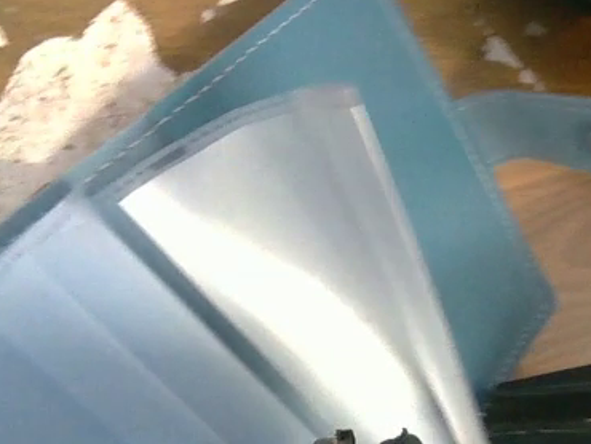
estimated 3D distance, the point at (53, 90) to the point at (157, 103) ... 1.7 centimetres
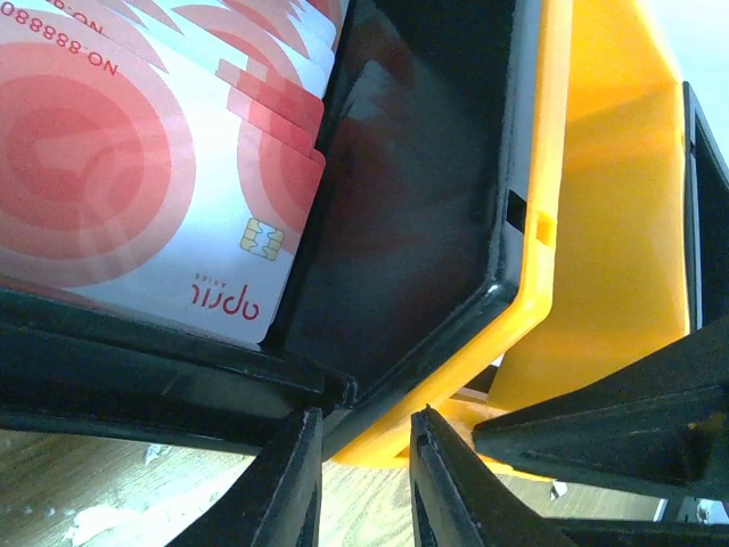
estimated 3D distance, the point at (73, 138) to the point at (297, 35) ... 7.5 centimetres
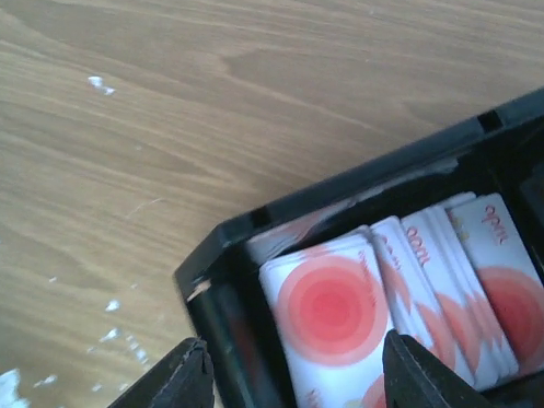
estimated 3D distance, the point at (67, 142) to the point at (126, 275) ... 9.1 centimetres
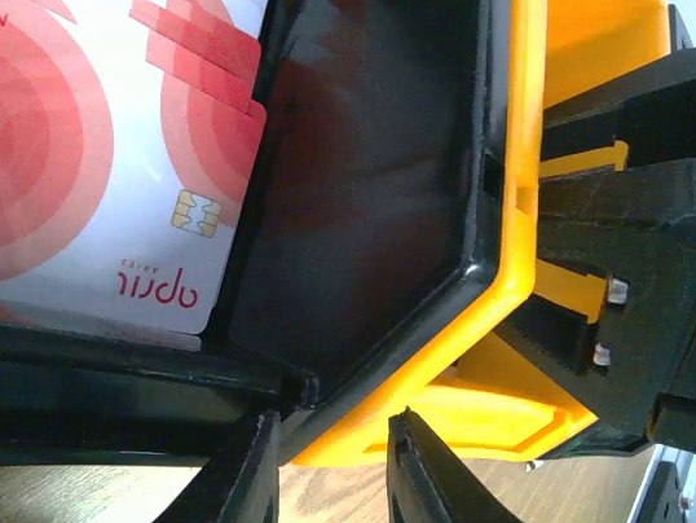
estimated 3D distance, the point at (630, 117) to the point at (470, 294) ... 7.4 centimetres
